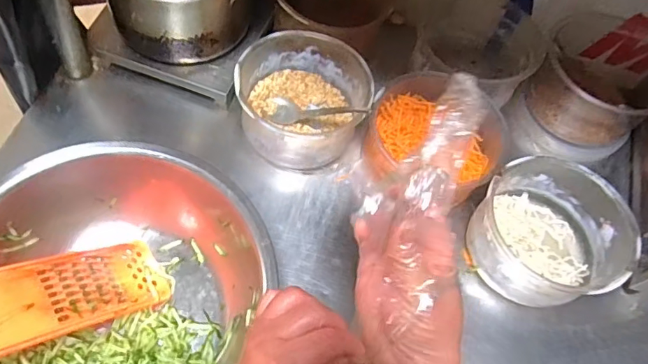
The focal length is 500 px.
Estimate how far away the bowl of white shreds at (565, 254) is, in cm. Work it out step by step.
Edges: (464, 238), (640, 238)
True size: about 22.1 cm
Size in pixels = 640 - 464 = 176 px
Depth = focal length * true size / size in pixels = 500 * 22.1 / 176 = 62.8 cm
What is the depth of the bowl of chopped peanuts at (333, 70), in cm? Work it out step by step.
Edges: (303, 30), (303, 172)
True size: about 19.3 cm
Size in pixels = 172 - 30 = 142 px
Depth = focal length * true size / size in pixels = 500 * 19.3 / 142 = 68.0 cm
